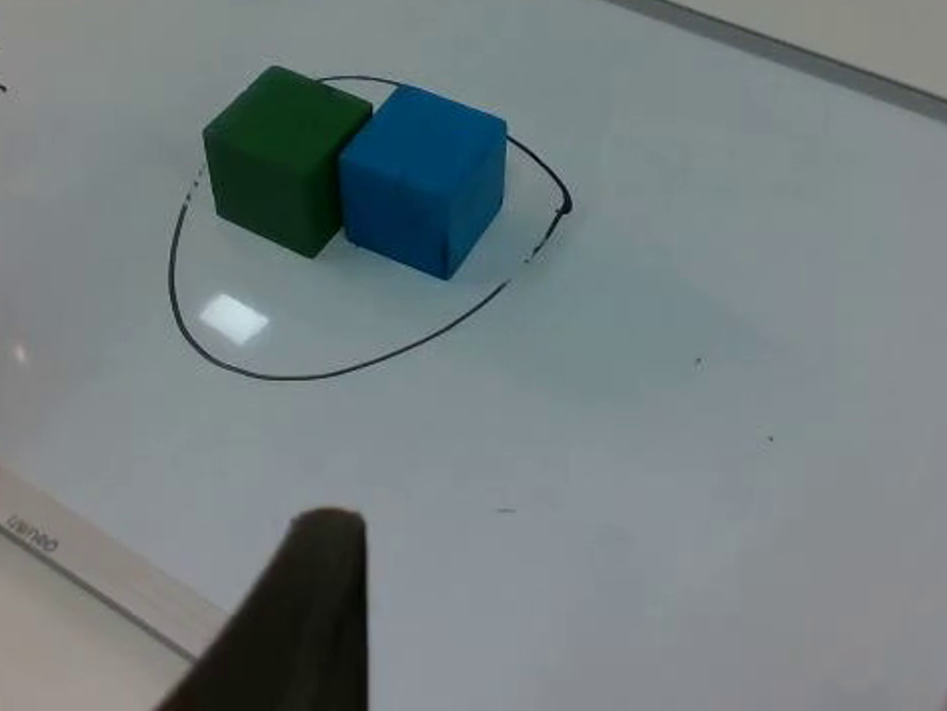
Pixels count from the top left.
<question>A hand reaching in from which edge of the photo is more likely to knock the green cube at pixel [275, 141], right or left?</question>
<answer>Left</answer>
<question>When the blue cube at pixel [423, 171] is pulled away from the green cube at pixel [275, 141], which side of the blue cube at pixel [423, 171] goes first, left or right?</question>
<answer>Right</answer>
